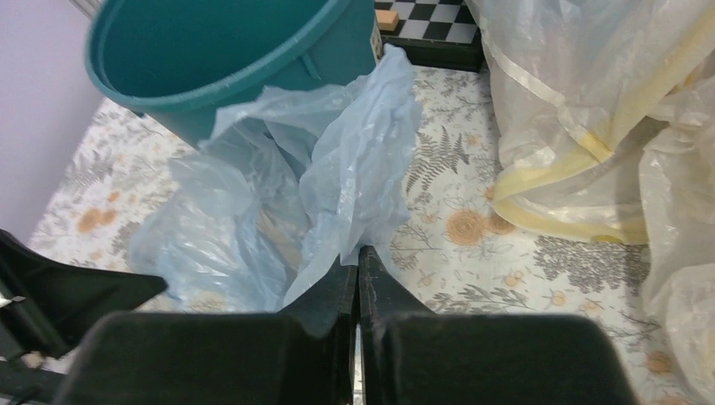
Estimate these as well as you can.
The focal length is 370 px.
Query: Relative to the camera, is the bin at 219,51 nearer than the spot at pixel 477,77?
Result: Yes
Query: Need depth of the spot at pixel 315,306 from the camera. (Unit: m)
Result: 0.083 metres.
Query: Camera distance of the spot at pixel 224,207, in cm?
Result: Somewhere near 29.0 centimetres.
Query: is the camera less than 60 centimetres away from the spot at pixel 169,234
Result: Yes
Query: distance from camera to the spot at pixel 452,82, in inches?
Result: Looks like 20.5 inches.
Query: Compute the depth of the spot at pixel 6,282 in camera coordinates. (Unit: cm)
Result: Approximately 23.7 centimetres.
